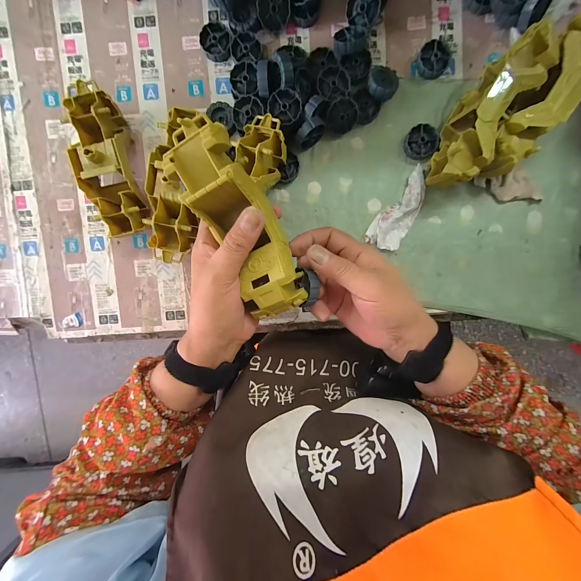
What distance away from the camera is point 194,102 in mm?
325

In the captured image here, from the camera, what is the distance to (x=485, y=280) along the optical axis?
13.03 inches

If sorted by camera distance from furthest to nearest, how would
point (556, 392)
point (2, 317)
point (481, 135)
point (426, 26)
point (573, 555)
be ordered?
1. point (556, 392)
2. point (2, 317)
3. point (426, 26)
4. point (481, 135)
5. point (573, 555)

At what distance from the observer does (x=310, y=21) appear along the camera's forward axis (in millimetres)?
305

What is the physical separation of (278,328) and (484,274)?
289 millimetres

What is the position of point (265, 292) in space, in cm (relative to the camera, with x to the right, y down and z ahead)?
(-2.1, 0.1, 20.9)

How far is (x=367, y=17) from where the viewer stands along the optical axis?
29.6 cm

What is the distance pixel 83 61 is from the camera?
32.5 centimetres

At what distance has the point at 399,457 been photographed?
0.622ft

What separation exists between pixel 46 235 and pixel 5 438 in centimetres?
167.2

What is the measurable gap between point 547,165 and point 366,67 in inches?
10.23

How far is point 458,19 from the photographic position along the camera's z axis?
309 millimetres

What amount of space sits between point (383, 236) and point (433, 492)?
0.853ft

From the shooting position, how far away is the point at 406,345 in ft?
0.765

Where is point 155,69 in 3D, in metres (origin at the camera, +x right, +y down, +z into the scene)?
(-0.176, -0.289, 0.323)

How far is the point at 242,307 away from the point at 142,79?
0.345 metres

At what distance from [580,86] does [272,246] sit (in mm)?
357

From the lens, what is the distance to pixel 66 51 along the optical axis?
1.059 feet

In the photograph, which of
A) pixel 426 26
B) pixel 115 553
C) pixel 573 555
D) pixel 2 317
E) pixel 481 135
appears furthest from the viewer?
pixel 2 317

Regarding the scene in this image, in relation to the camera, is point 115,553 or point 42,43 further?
point 42,43

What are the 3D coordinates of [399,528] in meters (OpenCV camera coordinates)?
(0.068, 0.148, 0.154)

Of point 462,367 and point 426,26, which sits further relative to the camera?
point 426,26

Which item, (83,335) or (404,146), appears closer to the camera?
(404,146)
